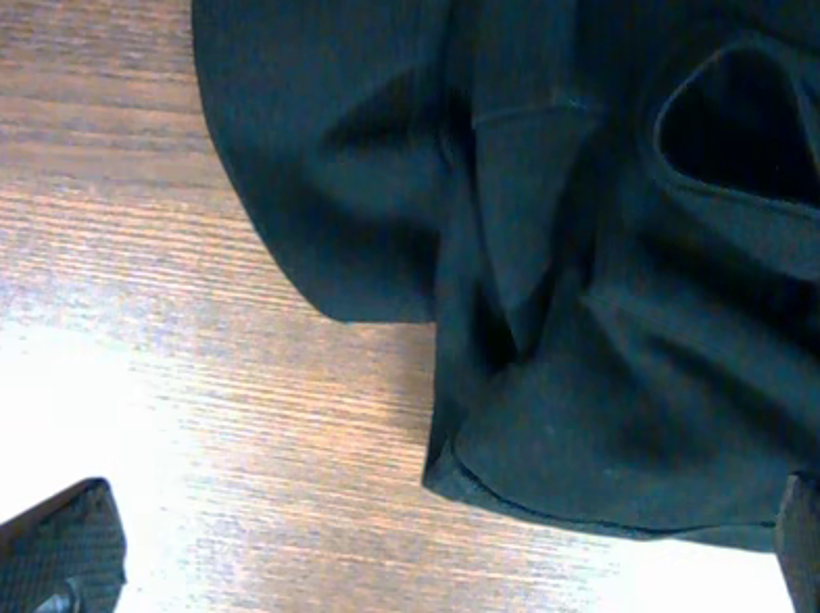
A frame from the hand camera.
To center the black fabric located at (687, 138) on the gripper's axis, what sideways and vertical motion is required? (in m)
You'd move 0.05m right and 0.03m up.
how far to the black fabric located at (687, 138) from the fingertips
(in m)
0.10m away.
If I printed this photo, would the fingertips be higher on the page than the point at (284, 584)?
Yes.
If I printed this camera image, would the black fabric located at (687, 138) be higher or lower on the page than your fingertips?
In the camera image, the black fabric located at (687, 138) appears higher than the fingertips.
